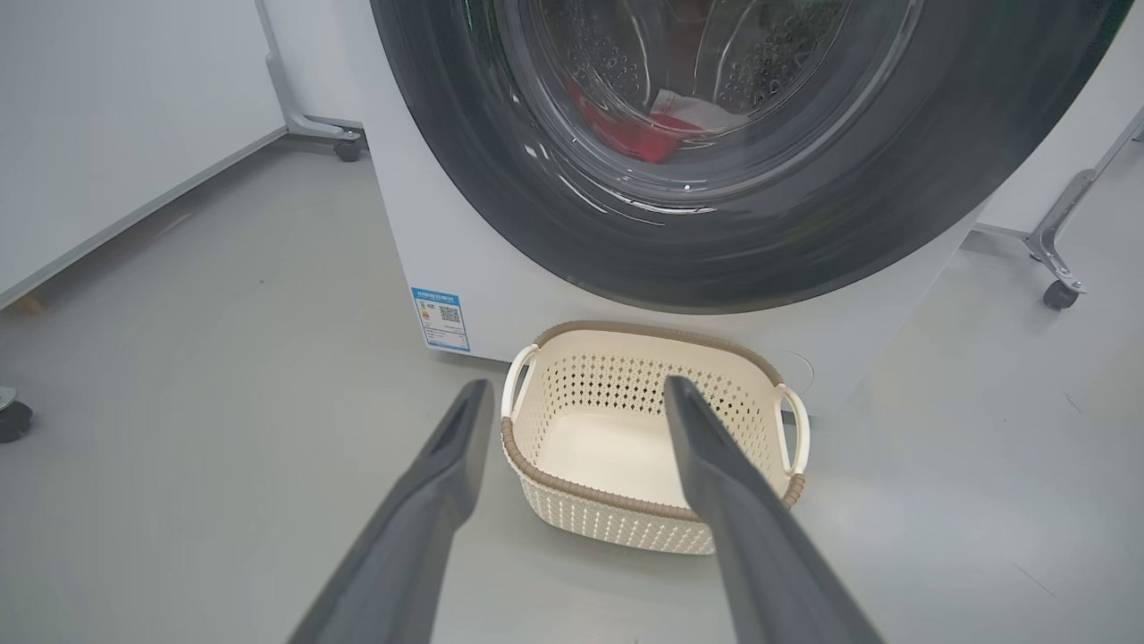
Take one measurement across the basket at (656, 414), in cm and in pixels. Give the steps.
True span ~ 24.0 cm
Edges: (636, 546), (670, 331)
Span in pixels = sqrt((670 - 636)**2 + (546 - 331)**2) = 218 px
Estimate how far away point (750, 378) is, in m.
0.508
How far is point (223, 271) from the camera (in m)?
0.792
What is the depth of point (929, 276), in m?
0.420
